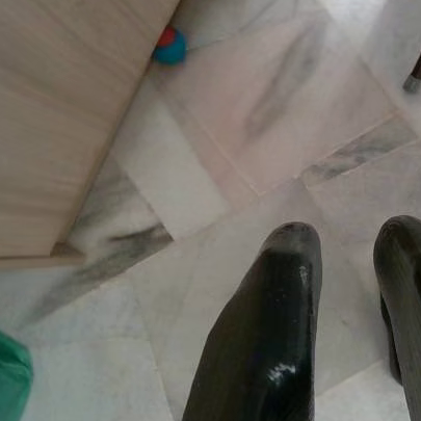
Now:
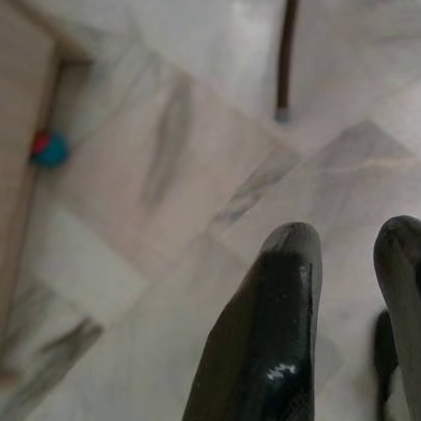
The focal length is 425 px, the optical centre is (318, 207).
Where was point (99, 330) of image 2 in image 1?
[168, 238]
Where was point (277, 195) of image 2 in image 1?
[381, 166]
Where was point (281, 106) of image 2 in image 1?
[415, 77]
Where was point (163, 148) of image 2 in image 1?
[280, 80]
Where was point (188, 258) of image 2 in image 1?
[275, 198]
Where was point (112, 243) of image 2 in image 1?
[203, 159]
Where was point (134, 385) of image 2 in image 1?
[189, 300]
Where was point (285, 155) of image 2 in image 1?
[402, 128]
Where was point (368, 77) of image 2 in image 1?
out of view
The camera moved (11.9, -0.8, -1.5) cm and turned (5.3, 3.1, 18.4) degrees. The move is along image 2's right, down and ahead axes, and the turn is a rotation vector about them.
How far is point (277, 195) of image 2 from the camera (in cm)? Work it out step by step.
Same point in image 1: (381, 166)
Lens distortion: small
Corrected for the turn = (381, 166) rotated by (-5.3, -3.1, -18.4) degrees = (348, 191)
Shift in x = 348 − 277 = 71 px
Pixels from centre = 348 − 318 = 30 px
Depth = (focal length × move right − pixels from centre × move ahead) / shift = (425 × 11.9 − 30 × (-1.5)) / 71 = (5057.5 − (-45)) / 71 = 5102.5 / 71 = 71.9 cm
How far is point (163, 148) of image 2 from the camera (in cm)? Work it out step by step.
Same point in image 1: (280, 80)
Lens distortion: small
Corrected for the turn = (280, 80) rotated by (-5.3, -3.1, -18.4) degrees = (227, 142)
Shift in x = 227 − 163 = 64 px
Pixels from centre = 227 − 318 = -91 px
Depth = (focal length × move right − pixels from centre × move ahead) / shift = (425 × 11.9 − (-91) × (-1.5)) / 64 = (5057.5 − 136.5) / 64 = 4921 / 64 = 76.9 cm
